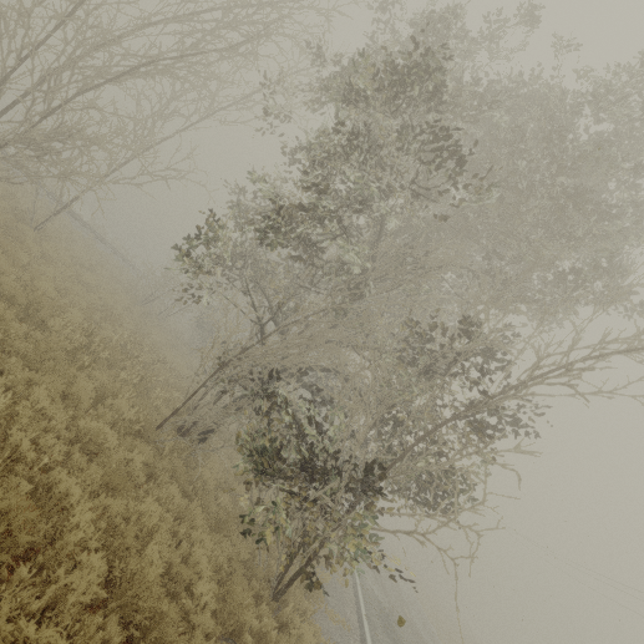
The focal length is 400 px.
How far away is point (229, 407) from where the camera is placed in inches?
385

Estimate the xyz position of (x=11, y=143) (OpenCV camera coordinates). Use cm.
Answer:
(-846, -486, 994)

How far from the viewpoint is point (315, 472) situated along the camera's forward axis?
8168 millimetres

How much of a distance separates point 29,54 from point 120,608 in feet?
42.9

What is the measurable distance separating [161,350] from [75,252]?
21.2ft

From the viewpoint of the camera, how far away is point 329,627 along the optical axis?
1096cm

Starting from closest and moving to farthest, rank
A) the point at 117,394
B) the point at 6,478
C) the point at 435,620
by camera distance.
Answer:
the point at 6,478 < the point at 117,394 < the point at 435,620

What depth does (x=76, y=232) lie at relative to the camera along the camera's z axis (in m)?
24.5

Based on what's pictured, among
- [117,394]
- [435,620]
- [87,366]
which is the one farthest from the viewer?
[435,620]

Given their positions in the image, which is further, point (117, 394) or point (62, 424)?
point (117, 394)

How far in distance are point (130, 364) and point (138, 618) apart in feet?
26.2

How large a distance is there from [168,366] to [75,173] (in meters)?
8.12

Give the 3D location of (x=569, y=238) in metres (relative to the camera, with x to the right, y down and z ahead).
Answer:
(6.43, -2.23, 10.78)

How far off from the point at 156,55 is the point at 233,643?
15058 millimetres

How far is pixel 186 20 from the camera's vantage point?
11.8 metres

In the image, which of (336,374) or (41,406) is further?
(336,374)

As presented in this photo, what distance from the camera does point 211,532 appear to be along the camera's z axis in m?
8.64

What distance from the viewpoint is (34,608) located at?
380cm

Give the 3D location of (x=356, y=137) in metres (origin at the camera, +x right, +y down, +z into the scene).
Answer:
(0.67, -3.66, 7.70)

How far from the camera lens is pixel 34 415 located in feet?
19.9

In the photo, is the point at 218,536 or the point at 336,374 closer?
the point at 218,536

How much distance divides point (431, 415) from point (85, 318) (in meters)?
10.7

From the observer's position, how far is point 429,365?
9593mm
